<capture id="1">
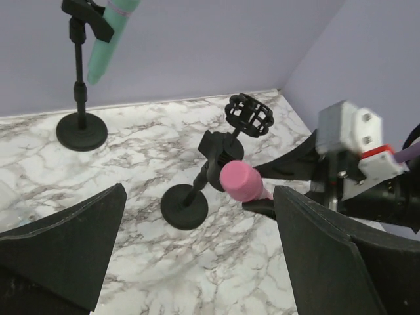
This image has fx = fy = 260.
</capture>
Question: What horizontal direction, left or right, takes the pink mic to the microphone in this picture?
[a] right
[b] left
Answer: [b]

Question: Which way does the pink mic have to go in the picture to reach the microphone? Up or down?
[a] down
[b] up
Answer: [b]

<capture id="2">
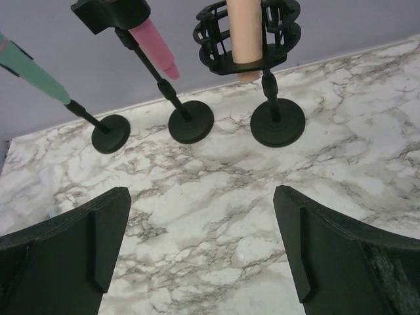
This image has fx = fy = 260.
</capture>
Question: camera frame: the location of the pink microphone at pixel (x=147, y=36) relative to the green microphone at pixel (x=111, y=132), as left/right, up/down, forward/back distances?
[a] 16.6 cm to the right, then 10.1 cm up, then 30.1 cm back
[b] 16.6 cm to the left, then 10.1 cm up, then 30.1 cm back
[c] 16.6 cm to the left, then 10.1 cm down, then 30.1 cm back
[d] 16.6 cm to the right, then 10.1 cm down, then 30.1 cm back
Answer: [a]

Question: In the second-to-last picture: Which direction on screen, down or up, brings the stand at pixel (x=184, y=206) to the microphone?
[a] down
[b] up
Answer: [b]

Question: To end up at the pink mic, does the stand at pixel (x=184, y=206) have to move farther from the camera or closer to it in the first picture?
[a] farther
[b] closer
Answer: [b]

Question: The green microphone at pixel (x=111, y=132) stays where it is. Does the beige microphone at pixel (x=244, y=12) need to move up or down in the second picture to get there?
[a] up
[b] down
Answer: [b]

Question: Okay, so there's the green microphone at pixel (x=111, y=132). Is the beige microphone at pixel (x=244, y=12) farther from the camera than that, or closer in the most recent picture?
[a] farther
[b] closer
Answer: [b]

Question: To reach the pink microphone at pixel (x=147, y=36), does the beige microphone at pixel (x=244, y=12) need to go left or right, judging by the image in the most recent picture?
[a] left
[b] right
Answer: [a]

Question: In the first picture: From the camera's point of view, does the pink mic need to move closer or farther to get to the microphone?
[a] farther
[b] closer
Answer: [a]

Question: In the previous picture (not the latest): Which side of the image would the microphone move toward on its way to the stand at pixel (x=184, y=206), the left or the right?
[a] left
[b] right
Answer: [b]

